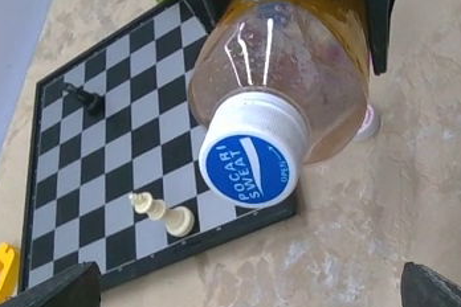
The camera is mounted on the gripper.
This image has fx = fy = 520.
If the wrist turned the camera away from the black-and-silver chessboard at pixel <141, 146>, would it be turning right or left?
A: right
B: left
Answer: A
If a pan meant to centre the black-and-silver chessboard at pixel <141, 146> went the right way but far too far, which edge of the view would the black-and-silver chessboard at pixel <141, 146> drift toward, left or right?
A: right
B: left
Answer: A
